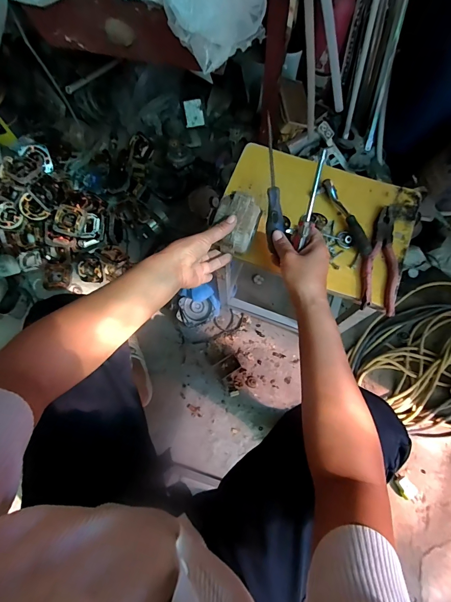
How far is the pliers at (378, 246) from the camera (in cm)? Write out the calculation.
Edges: (388, 206), (388, 316)
Actual span across the view ≈ 18.3 cm
Apparent span = 316 - 206 = 110 px
Focal length ≈ 330 px
Depth = focal length · actual span / apparent span = 330 · 18.3 / 110 = 54.9 cm
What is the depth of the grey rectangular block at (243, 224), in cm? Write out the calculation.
Edges: (237, 191), (238, 254)
Actual span across the view ≈ 9.9 cm
Apparent span = √((238 - 237)² + (254 - 191)²) = 63 px
Depth = focal length · actual span / apparent span = 330 · 9.9 / 63 = 51.9 cm
